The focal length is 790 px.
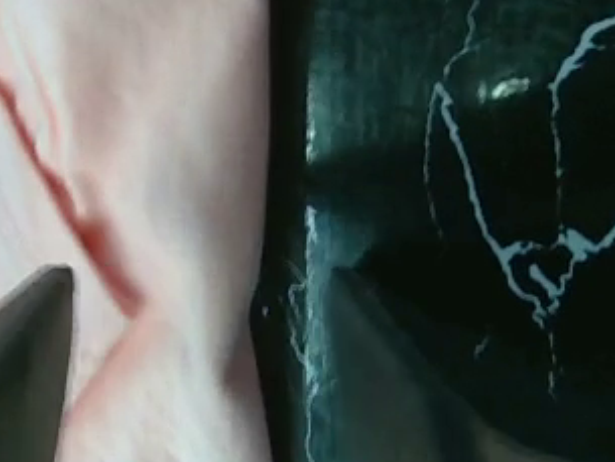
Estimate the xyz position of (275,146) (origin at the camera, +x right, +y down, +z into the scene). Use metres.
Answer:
(-0.007, -0.017, 0.154)

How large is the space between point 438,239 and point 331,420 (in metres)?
0.051

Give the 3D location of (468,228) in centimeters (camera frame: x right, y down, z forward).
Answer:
(2.6, -0.1, 13.5)

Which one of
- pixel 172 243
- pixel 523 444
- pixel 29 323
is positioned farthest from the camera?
pixel 172 243

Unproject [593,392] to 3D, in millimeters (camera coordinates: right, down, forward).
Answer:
(44, 25, 131)

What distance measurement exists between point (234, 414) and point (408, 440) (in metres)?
0.078

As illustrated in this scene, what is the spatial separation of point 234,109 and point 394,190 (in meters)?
0.033

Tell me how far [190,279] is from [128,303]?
0.077 ft

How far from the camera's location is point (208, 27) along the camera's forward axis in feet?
0.472

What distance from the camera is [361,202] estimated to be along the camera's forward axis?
5.74 inches

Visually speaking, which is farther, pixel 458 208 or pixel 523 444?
pixel 458 208

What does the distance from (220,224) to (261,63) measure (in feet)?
0.107

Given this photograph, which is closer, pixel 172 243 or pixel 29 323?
pixel 29 323

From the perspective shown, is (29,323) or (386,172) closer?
(29,323)

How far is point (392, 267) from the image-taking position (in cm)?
14.6

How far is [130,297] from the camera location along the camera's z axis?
0.572 feet

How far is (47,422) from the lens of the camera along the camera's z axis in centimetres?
12.3

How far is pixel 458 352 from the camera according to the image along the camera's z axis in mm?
103

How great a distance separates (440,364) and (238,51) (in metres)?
0.070

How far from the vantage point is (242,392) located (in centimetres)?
17.0

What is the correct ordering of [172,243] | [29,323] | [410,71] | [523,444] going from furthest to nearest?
[172,243], [410,71], [29,323], [523,444]

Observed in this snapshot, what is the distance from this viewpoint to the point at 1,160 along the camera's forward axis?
19.9cm

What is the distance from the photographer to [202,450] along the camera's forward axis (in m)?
0.177
